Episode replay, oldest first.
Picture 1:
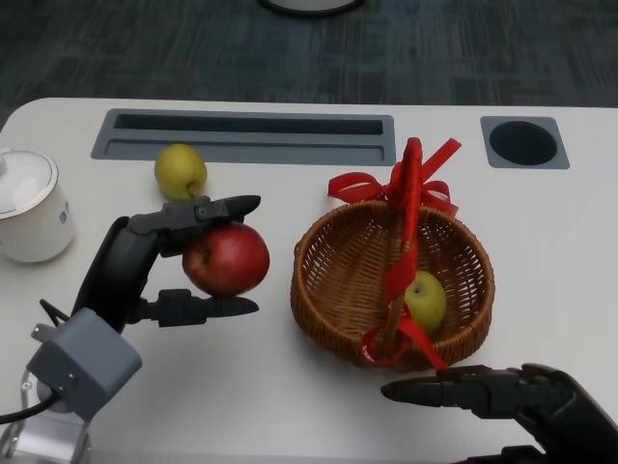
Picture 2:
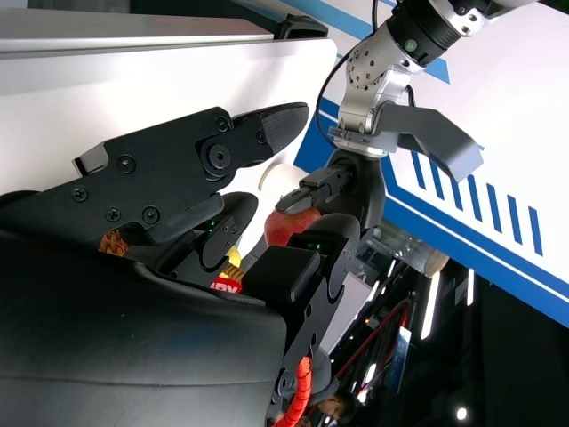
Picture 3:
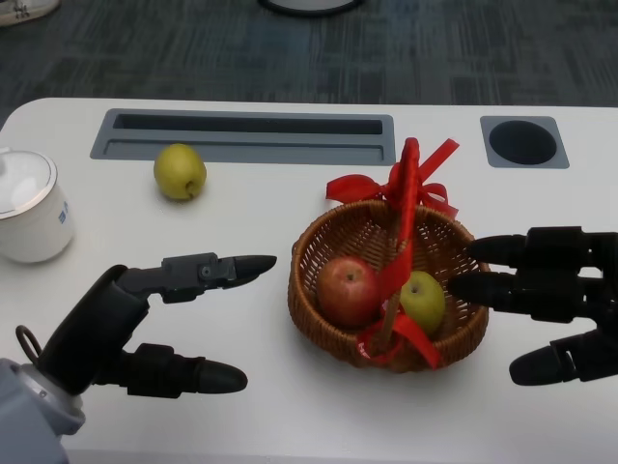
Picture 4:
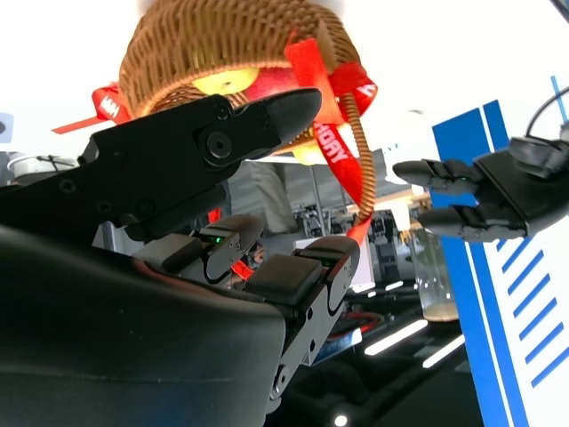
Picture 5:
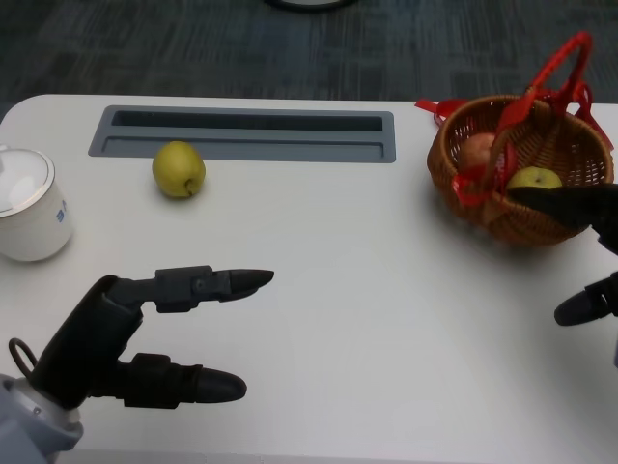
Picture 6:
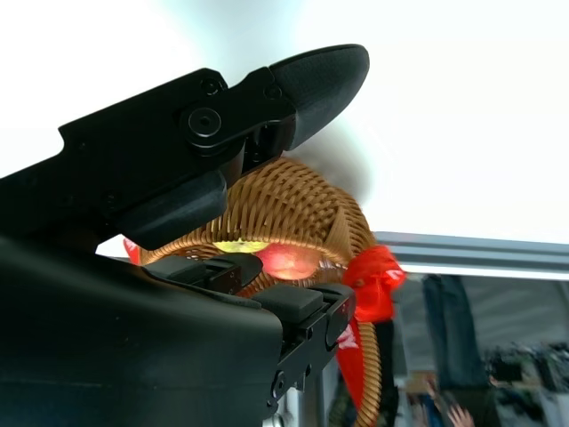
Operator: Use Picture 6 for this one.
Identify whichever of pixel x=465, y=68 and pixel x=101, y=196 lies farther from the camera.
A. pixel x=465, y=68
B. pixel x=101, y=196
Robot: A
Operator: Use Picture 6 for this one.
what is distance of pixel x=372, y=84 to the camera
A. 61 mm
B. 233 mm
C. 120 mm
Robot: B
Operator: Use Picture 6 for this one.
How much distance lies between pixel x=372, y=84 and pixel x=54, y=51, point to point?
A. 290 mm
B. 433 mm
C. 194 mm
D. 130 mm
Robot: C
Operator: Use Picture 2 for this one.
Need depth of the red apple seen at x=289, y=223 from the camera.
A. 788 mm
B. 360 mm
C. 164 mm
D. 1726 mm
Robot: B
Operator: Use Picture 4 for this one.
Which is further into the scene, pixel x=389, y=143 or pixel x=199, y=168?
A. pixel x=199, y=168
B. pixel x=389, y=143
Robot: B
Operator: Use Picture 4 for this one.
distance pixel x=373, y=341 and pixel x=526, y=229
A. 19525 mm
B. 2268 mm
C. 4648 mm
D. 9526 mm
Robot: C
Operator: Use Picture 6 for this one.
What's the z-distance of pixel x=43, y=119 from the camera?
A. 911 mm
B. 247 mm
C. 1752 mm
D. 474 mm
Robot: B
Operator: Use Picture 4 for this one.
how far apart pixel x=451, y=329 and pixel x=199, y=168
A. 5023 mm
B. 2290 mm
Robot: A
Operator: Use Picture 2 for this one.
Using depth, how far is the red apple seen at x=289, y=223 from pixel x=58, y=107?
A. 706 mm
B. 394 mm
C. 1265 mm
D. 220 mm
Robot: D
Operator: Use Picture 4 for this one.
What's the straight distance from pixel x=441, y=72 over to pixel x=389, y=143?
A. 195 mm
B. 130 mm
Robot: B
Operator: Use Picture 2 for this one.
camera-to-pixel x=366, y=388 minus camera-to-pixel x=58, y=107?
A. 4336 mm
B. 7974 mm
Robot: A
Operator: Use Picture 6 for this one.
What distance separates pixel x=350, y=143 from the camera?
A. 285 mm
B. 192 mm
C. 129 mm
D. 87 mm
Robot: A
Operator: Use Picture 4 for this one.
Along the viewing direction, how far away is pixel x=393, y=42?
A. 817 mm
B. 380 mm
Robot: B
